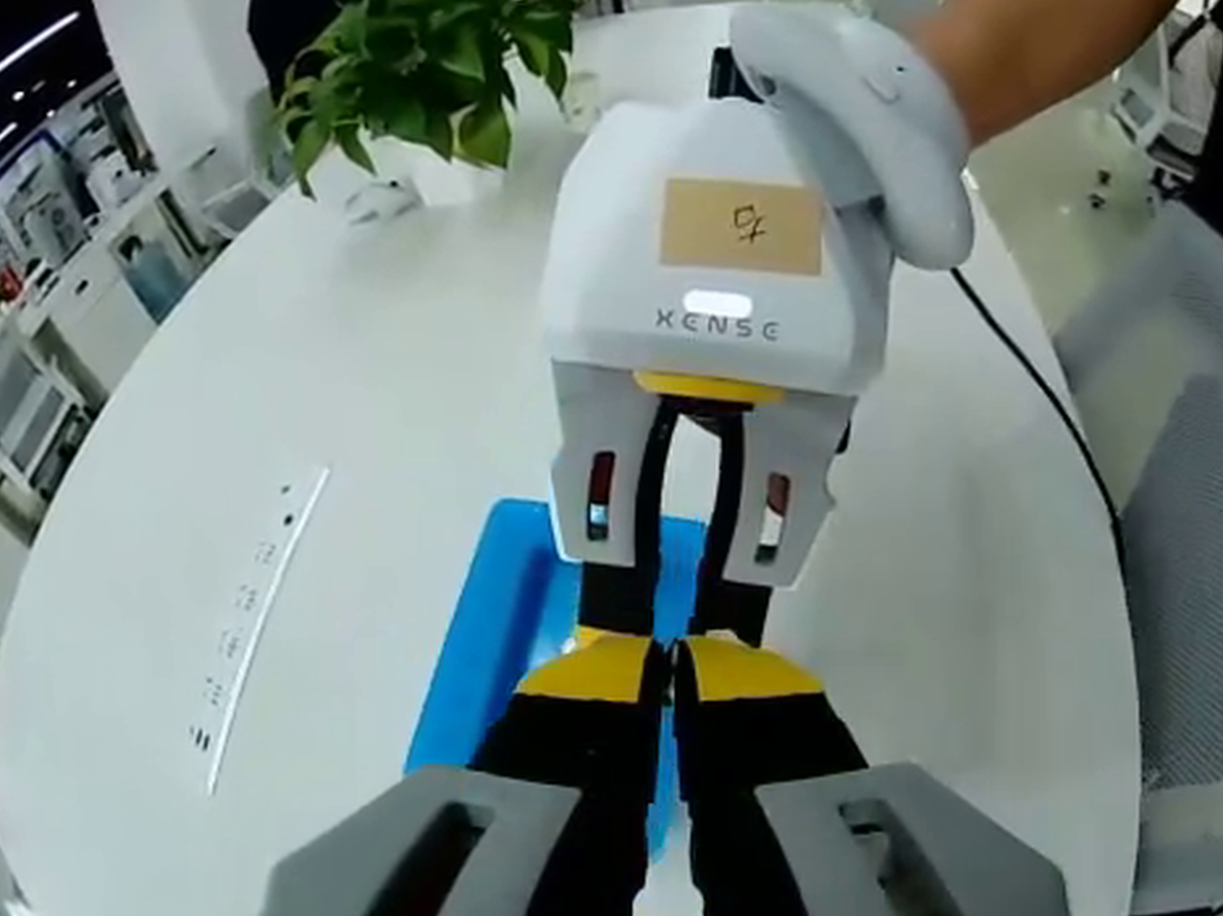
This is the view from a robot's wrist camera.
whats closer to the camera the tan sticker or the green plant at [410, 59] Answer: The tan sticker.
Please estimate how far the tan sticker at [720, 221] lies from the green plant at [410, 59]. A rough figure will do. Answer: Roughly 52 centimeters.
